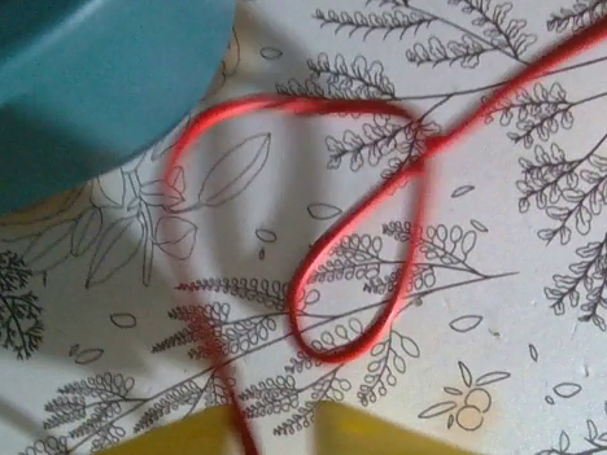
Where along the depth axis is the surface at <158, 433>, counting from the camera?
Roughly 7.7 centimetres
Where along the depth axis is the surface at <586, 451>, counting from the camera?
Roughly 10.2 centimetres
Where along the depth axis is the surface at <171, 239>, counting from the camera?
Roughly 10.5 centimetres
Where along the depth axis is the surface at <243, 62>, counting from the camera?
Roughly 11.1 centimetres
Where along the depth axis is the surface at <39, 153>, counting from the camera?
Roughly 7.0 centimetres
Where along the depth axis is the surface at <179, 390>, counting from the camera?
Roughly 10.1 centimetres
